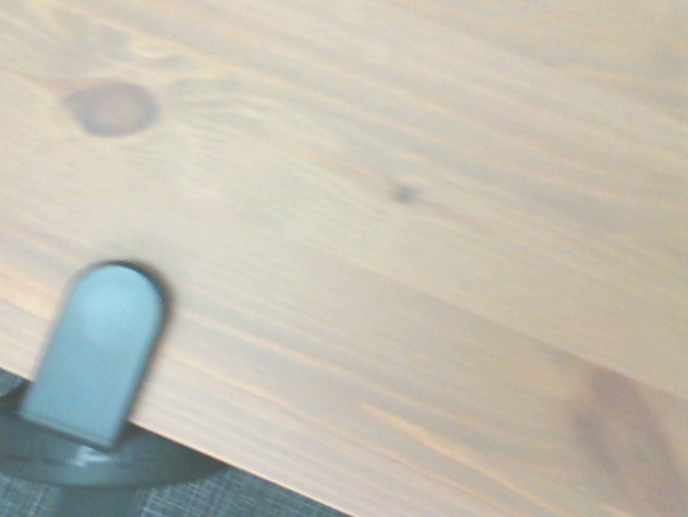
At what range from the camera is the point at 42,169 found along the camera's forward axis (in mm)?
407

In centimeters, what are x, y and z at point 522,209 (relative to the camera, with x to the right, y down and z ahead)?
(6.8, -1.9, 39.5)

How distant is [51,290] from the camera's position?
40.7cm

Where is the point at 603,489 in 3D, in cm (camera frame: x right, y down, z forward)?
(9.9, 8.8, 40.1)

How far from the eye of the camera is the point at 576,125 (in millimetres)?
394

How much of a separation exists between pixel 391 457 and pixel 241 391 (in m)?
0.064

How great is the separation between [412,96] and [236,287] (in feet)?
0.334

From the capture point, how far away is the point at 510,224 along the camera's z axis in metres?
0.396

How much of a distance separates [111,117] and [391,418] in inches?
6.46

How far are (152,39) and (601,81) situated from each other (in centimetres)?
17.6

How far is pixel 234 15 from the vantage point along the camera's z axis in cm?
40.1

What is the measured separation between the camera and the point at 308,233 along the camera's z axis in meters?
0.402

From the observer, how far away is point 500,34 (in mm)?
396

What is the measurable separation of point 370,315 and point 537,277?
0.216 feet

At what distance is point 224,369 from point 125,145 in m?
0.098

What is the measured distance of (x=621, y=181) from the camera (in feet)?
1.292

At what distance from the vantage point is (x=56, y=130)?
407mm

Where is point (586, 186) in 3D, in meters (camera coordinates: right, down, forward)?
(0.092, -0.028, 0.394)
